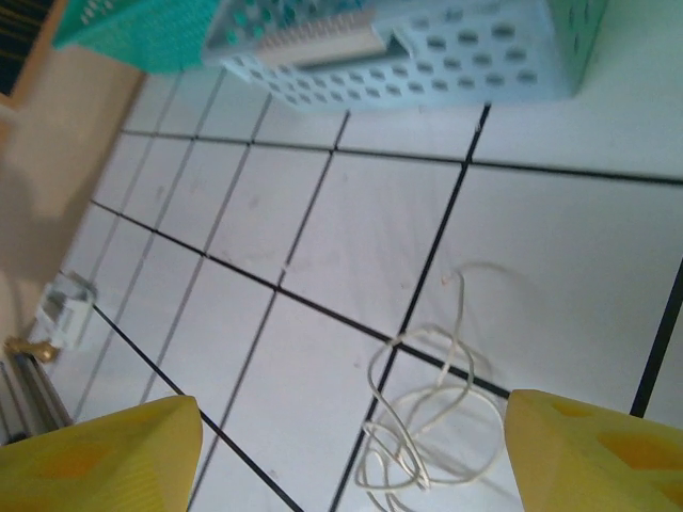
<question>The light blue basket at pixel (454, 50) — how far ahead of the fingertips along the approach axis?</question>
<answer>13.3 centimetres.</answer>
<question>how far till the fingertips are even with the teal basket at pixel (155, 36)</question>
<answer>36.8 centimetres.</answer>
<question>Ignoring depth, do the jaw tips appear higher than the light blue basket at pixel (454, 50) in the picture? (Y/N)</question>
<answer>N.</answer>
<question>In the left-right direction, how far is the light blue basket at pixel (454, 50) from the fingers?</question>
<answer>Right: 4.6 centimetres.</answer>
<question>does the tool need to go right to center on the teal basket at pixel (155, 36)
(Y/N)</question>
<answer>N.</answer>
